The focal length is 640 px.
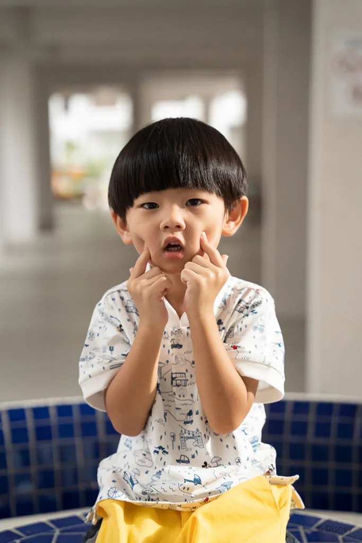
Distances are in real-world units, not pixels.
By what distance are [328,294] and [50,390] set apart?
152cm

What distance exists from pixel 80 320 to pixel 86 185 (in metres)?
11.7

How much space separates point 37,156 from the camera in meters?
12.1

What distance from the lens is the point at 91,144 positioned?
1664cm

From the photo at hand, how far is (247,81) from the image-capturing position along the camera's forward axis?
35.7 ft

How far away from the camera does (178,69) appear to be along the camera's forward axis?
10695mm

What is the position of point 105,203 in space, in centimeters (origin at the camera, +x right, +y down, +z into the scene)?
(-197, -177, 1670)

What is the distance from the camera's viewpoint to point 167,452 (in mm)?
1053

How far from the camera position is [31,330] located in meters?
4.84

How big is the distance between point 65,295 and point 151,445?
17.4 ft

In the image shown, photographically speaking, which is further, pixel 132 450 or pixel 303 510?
pixel 303 510

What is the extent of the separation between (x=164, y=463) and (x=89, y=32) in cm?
777

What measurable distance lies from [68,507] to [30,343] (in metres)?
2.96

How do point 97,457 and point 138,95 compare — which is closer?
point 97,457

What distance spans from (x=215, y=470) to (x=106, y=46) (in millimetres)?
8342

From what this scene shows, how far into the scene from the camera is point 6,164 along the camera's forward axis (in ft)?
36.9

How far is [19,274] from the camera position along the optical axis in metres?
7.60

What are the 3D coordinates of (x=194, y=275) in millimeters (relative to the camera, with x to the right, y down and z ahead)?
(19, 6, 938)

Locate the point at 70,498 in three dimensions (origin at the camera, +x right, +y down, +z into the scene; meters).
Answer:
(-0.27, 0.56, 1.59)

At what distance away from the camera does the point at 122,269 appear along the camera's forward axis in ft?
25.3

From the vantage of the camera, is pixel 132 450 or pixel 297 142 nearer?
pixel 132 450

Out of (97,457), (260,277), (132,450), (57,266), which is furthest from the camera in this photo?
(57,266)

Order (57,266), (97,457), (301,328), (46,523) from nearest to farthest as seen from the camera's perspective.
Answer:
1. (46,523)
2. (97,457)
3. (301,328)
4. (57,266)
